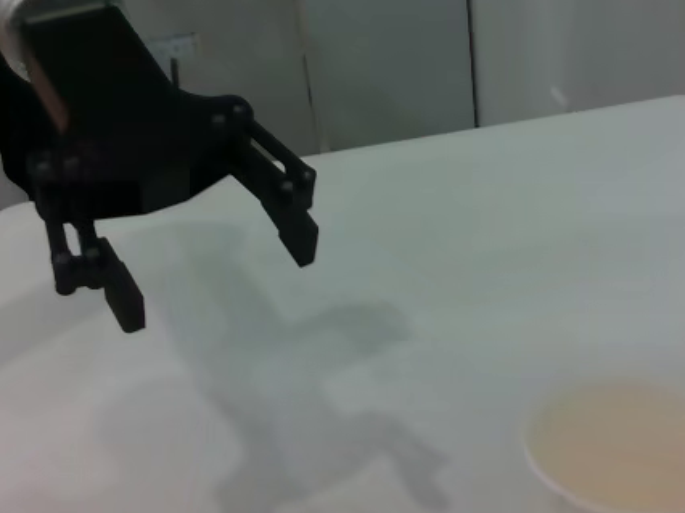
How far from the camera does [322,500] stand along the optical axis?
0.461 metres

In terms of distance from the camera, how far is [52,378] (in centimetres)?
56.9

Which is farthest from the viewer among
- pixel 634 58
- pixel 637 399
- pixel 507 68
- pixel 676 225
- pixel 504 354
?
pixel 507 68

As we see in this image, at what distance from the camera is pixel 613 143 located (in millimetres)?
776

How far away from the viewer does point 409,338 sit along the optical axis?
22.36 inches

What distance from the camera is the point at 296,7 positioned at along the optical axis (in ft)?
4.887

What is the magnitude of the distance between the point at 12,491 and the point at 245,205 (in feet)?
0.996

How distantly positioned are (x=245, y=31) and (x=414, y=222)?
2.955 ft

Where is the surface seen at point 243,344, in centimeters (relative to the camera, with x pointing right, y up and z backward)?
(-5.8, -5.2, -57.7)

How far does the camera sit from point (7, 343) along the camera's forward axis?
606mm

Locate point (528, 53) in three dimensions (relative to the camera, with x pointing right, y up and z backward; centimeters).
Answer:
(24.6, 26.9, -127.5)

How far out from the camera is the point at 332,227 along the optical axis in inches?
27.38

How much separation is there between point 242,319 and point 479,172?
24.8 cm

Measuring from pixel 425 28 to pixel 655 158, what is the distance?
849mm

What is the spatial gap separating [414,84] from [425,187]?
2.903 ft

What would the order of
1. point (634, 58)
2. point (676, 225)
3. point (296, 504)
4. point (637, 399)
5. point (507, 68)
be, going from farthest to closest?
point (507, 68) → point (634, 58) → point (676, 225) → point (296, 504) → point (637, 399)

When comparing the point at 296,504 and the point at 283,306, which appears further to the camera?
the point at 283,306

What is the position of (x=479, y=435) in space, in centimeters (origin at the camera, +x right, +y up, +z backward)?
(6.9, -8.9, -49.0)

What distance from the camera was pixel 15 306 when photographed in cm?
64.3

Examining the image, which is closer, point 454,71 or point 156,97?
point 156,97

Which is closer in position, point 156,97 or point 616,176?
point 156,97

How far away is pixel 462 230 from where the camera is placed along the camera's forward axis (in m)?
0.674

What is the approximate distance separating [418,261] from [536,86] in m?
0.705
